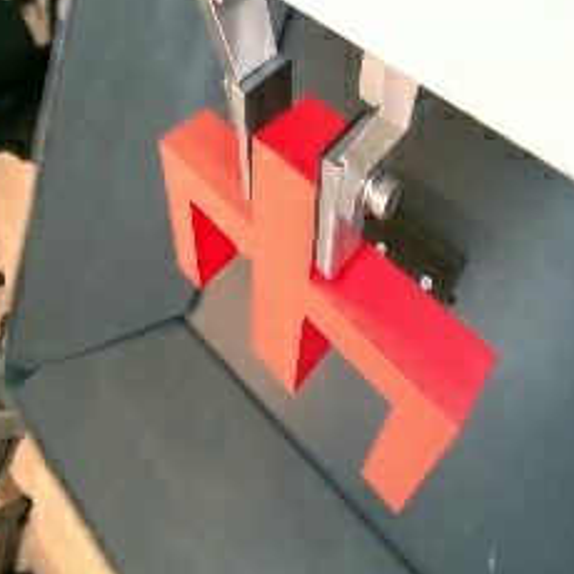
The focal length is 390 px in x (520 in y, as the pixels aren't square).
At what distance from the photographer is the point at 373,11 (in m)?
0.077

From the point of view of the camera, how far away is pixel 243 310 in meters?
0.488

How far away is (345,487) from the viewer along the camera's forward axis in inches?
17.16

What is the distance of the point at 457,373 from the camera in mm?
132

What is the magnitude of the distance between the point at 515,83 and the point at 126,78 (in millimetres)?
438

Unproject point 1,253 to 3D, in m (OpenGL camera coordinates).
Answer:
(-1.838, 0.163, -2.440)

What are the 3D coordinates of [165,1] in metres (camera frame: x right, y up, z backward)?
(-0.126, 0.224, -0.405)

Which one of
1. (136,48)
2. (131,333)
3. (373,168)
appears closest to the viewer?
(373,168)

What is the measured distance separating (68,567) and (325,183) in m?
3.165

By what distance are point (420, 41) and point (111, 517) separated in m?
0.469

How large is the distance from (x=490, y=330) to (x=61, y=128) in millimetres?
469

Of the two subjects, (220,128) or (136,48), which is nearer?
(220,128)

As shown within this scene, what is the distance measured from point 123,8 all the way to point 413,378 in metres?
0.416

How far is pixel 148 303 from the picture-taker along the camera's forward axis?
50.4cm

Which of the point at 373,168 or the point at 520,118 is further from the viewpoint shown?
the point at 373,168

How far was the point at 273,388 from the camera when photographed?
0.473m

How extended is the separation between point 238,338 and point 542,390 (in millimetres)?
325

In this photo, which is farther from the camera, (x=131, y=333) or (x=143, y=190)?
(x=131, y=333)

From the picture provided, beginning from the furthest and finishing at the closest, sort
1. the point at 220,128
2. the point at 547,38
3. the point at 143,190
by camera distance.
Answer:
the point at 143,190
the point at 220,128
the point at 547,38

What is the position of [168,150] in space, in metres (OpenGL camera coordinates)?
(-0.055, 0.048, -0.181)

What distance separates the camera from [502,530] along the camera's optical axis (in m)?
0.364

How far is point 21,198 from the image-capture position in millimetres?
2313

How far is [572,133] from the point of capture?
6.4 cm
